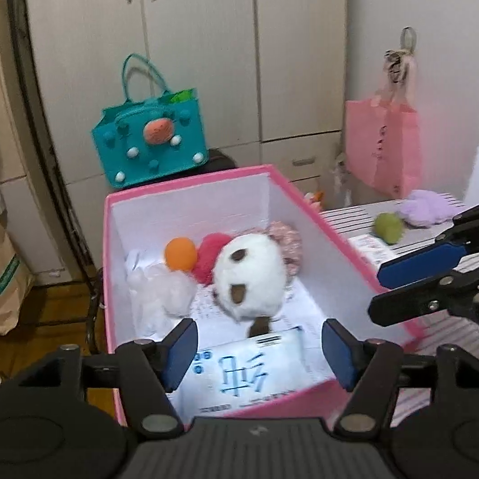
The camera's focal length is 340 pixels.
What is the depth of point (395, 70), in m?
0.805
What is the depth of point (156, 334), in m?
0.327
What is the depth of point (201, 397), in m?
0.265
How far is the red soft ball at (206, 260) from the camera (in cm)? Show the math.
Actual span: about 6.1 cm
Edge pixels: (197, 280), (220, 232)
Span in pixels = sqrt((220 - 197)^2 + (280 - 232)^2) = 53 px
Depth = focal length * actual span / span in pixels = 340 * 6.1 / 53 = 39.1 cm
